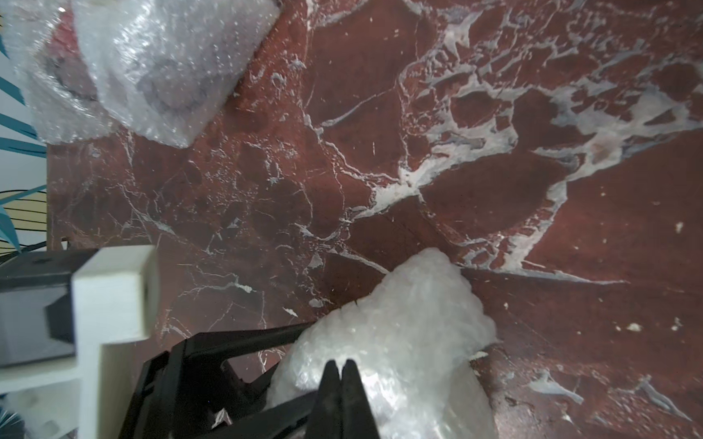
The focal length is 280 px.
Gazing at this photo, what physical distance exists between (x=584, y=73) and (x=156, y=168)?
373mm

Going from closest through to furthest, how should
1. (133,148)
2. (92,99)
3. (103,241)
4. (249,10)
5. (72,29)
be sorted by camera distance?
(249,10)
(72,29)
(92,99)
(133,148)
(103,241)

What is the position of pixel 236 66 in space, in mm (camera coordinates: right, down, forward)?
(-95, -118, 222)

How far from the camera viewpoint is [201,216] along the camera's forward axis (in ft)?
0.897

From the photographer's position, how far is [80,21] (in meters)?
0.166

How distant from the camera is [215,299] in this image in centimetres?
27.0

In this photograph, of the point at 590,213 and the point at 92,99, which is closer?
the point at 590,213

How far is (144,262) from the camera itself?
4.13 inches

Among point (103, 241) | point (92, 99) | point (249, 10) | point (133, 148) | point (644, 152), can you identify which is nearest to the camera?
point (644, 152)

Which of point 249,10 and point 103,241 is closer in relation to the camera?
point 249,10

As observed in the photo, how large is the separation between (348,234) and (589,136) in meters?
0.151

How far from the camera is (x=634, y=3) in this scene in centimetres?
14.4

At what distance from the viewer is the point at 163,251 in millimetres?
300

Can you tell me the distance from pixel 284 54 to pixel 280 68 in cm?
1.0

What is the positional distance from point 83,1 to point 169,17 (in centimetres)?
7.0

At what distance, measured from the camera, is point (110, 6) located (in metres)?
0.157

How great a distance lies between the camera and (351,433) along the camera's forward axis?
0.065 meters

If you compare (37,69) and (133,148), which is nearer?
(37,69)

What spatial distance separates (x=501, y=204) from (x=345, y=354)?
0.123 m

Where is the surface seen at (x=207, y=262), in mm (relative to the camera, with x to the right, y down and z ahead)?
(-146, 41, 273)

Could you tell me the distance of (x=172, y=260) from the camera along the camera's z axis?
0.295m

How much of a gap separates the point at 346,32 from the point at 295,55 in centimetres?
4.6

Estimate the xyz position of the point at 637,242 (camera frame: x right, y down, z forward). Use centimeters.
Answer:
(14.6, 1.1, 14.8)
